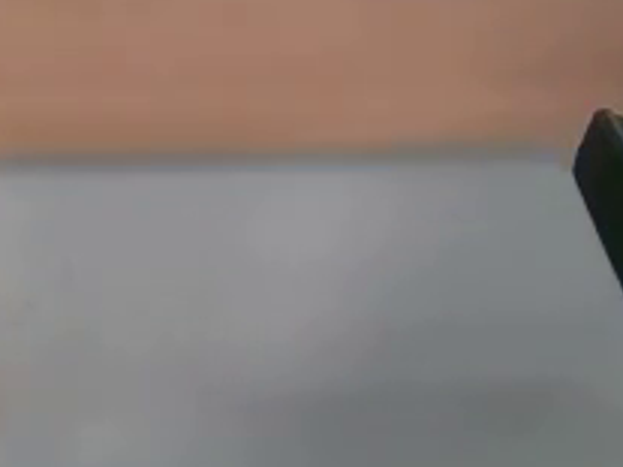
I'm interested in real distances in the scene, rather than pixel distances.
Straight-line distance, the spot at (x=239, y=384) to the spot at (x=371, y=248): 11.4 centimeters.
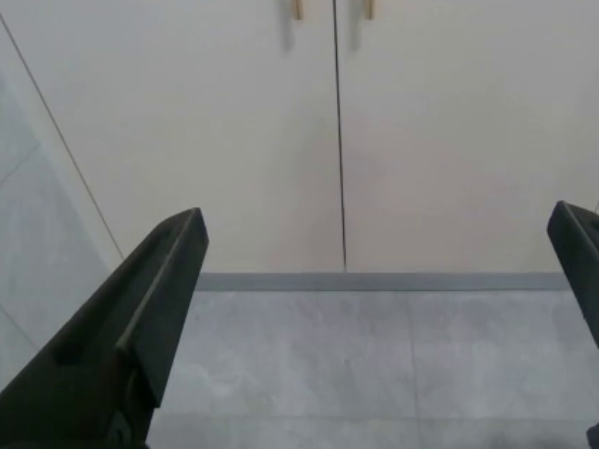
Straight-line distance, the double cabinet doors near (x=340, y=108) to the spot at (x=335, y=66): 6.2 centimeters.
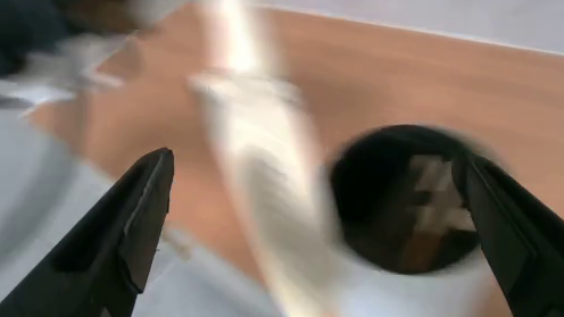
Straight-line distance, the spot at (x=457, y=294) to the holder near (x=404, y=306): 4.3 centimeters.
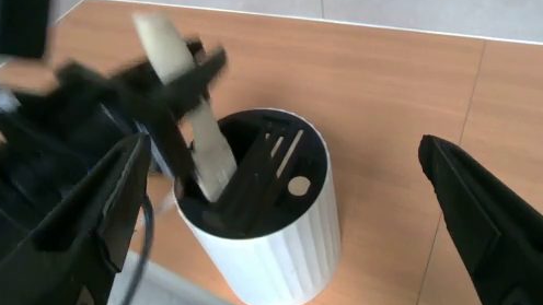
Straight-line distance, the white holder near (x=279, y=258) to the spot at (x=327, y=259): 9.8 centimeters.
